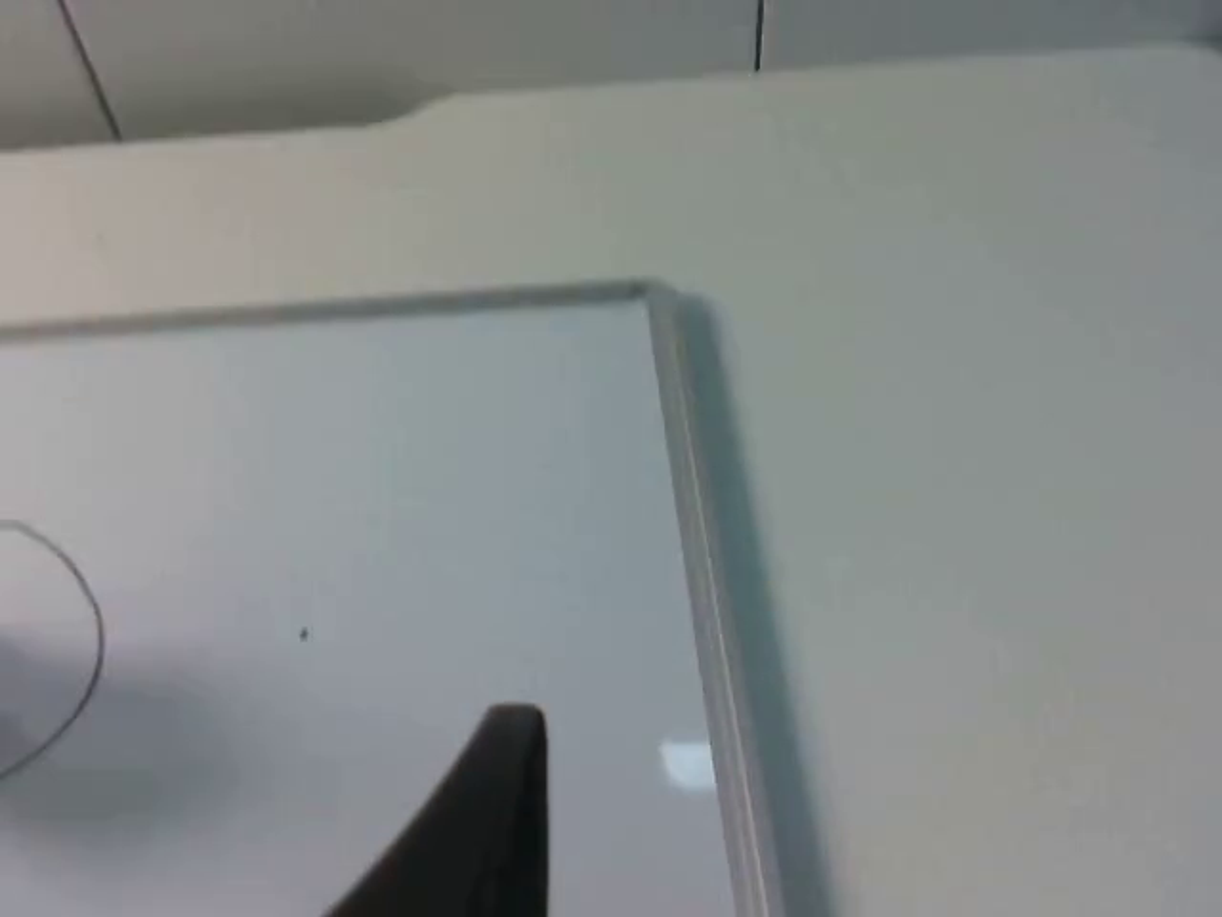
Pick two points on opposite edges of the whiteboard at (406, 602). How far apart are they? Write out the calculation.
Physical size ~ 24.0 cm
Edges: (98, 602), (722, 602)
Apparent size = 722 - 98 = 624 px
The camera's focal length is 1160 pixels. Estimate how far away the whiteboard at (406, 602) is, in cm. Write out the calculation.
Depth = focal length * physical size / apparent size = 1160 * 24.0 / 624 = 44.6 cm
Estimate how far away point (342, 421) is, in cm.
51.3
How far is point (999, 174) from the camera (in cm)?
63.0
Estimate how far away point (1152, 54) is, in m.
0.703
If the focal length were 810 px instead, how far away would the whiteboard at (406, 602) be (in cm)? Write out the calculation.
Depth = focal length * physical size / apparent size = 810 * 24.0 / 624 = 31.2 cm
